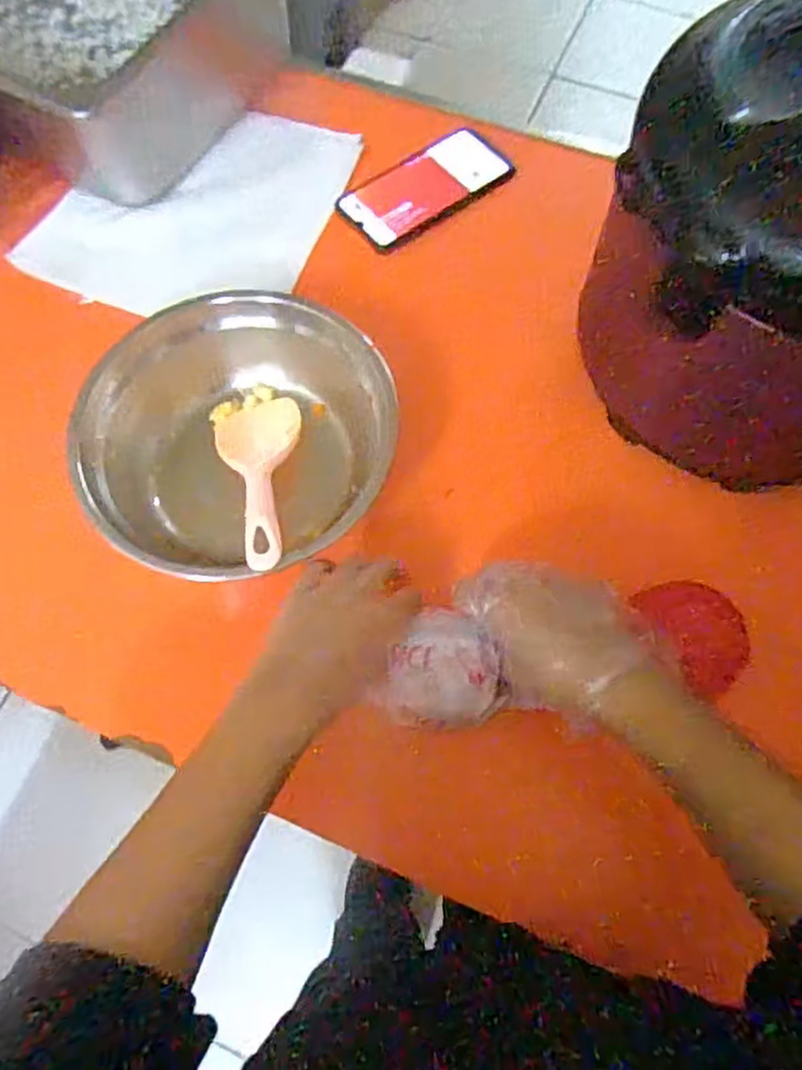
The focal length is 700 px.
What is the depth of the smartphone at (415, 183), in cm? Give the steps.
Opposite edges: (357, 229), (497, 149)
True span across the line of sight: about 15.6 cm
Apparent span = sqrt((497 - 357)^2 + (229 - 149)^2) = 161 px
Distance = focal length * true span / apparent span = 700 * 15.6 / 161 = 67.8 cm
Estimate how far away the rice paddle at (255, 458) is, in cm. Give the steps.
Opposite edges: (232, 401), (276, 567)
True span across the line of sight: about 12.8 cm
Apparent span = sqrt((276 - 232)^2 + (567 - 401)^2) = 172 px
Distance = focal length * true span / apparent span = 700 * 12.8 / 172 = 52.1 cm
